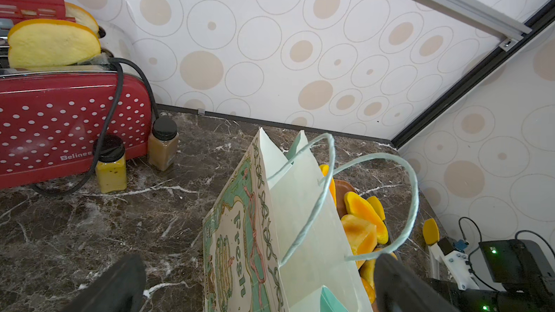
- Is the red dotted toaster on the left or right of the gripper as seen in the photo? Tell me briefly.
- Left, I think.
- With 43 centimetres more along my pointing direction, would I still be short of the red dotted toaster? Write 1 for yes and 0 for no.
- 0
